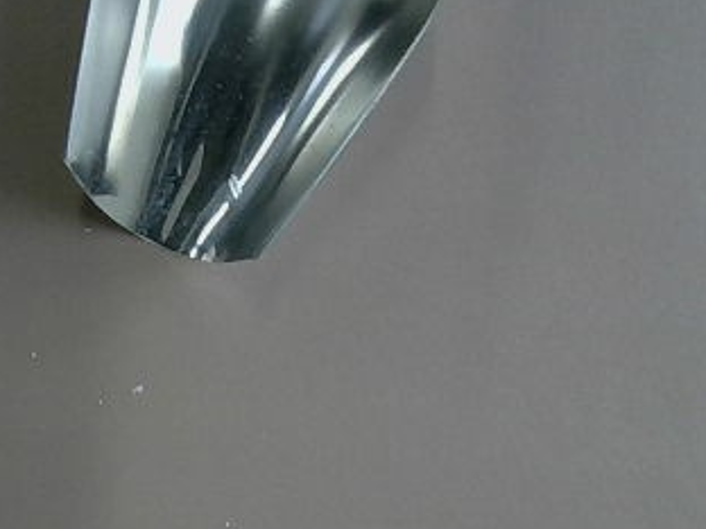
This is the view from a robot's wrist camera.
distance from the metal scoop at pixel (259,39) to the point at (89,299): 0.100 m
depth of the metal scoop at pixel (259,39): 0.309 m
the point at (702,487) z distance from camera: 0.350 m
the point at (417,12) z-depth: 0.305 m
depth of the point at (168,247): 0.316 m
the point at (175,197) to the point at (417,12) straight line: 0.088 m
